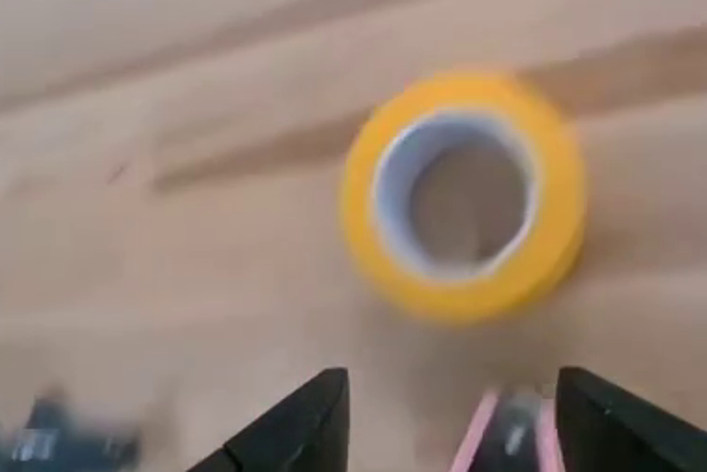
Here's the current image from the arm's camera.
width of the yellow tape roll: 0.064 m
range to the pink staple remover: 0.168 m
